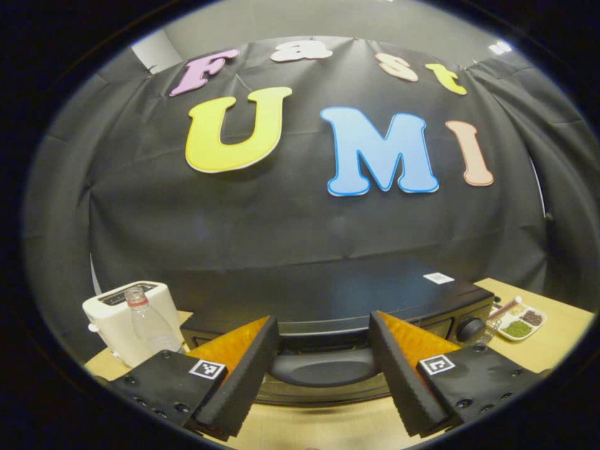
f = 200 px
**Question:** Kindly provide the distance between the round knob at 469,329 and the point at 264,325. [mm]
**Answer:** 219mm.

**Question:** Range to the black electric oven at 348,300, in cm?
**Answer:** 21.0cm.

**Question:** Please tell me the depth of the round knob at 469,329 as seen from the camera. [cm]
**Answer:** 13.0cm.

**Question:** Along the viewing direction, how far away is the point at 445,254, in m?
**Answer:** 0.494m.

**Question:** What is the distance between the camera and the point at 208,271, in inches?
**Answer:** 20.3in.

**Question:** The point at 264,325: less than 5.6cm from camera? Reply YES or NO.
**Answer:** NO.

